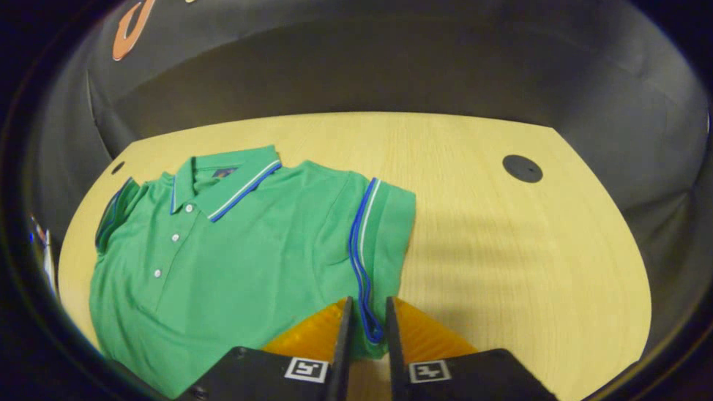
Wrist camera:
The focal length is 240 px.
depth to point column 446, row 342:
83 mm.
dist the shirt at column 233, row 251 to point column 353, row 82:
293 mm.
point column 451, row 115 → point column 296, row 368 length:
382 mm.
